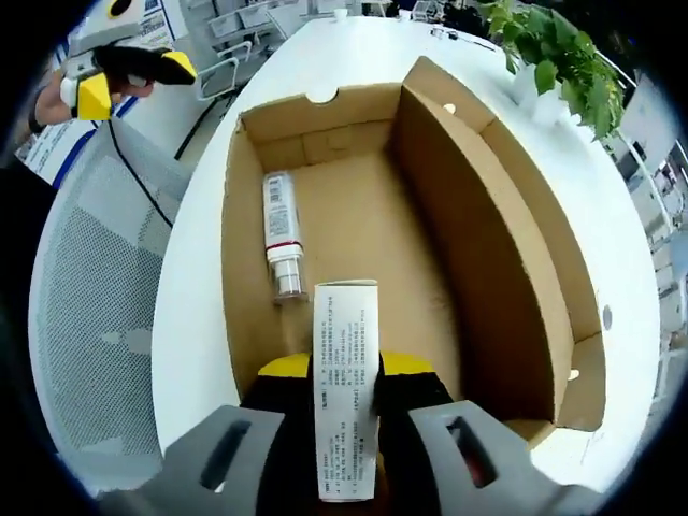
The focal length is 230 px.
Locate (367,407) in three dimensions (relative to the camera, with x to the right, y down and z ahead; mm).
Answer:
(9, 64, 78)

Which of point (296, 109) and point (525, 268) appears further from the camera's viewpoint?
point (296, 109)

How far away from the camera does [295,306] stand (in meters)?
0.174

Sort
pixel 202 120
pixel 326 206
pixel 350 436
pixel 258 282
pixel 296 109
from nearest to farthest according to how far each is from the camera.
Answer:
pixel 350 436
pixel 258 282
pixel 296 109
pixel 326 206
pixel 202 120

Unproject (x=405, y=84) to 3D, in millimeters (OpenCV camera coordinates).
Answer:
(56, -158, 162)

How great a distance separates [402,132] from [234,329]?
8.43 inches

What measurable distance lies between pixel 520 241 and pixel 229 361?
234mm

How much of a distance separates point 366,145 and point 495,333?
0.214m

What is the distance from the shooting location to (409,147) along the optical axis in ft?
0.635

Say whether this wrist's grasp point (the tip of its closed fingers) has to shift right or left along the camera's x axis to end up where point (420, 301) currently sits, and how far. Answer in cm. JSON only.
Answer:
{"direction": "right", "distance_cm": 5.0}

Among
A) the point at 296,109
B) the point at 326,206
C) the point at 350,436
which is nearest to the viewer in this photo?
the point at 350,436

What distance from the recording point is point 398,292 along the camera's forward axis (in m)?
0.178

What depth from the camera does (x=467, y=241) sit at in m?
0.145

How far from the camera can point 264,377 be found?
0.259 feet

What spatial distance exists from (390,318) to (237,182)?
0.497 feet

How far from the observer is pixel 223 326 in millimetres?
174

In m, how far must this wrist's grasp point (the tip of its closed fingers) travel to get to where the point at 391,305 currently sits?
0.055

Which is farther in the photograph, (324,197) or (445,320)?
(324,197)

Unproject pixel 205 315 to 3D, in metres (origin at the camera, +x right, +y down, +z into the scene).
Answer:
(-0.130, 0.058, 0.178)

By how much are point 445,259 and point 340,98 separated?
16.7 cm

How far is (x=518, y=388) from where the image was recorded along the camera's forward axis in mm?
93

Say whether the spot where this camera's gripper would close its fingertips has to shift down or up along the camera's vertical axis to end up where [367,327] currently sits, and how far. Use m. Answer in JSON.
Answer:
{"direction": "up", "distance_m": 0.025}

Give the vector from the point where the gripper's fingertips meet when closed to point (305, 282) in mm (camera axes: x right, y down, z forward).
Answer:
(-43, -33, 52)

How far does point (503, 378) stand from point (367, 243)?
0.513 ft

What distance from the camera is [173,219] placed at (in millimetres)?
239

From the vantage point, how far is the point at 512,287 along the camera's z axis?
105 mm

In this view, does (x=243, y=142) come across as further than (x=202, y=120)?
No
